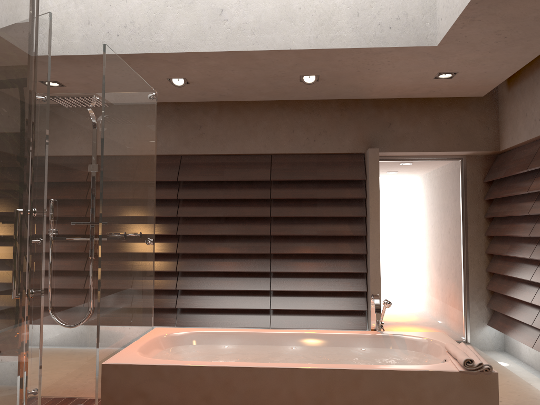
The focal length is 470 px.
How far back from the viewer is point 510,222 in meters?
4.52

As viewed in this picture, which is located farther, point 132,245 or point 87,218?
point 87,218

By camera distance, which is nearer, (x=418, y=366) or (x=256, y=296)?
(x=418, y=366)

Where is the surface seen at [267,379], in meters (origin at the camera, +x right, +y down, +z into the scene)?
(-0.01, 0.90, 2.37)

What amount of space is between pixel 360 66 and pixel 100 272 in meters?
2.53

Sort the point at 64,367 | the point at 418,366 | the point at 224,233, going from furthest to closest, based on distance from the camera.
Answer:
the point at 224,233 > the point at 64,367 > the point at 418,366

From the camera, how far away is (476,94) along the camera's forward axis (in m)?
4.51

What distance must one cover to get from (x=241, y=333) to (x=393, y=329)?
2420 millimetres

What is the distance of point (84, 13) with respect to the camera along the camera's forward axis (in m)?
3.51

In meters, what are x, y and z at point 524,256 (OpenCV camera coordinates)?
(2.23, 0.47, 4.09)

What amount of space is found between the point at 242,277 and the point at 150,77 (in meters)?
2.17

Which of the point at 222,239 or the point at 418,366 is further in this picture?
the point at 222,239

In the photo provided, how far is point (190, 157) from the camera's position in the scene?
16.7ft

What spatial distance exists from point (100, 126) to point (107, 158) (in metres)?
1.00

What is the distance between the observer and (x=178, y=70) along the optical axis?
12.6 ft

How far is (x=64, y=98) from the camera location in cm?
306

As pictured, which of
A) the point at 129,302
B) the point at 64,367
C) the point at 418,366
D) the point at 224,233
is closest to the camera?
the point at 418,366

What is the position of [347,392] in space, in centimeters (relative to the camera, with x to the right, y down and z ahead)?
(39, 95, 234)

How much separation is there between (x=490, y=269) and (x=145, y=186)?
3.65 metres

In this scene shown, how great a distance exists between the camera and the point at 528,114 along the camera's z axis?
417 centimetres

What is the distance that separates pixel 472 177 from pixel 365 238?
135 cm

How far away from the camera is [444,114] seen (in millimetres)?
4841

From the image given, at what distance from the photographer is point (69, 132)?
3.44m
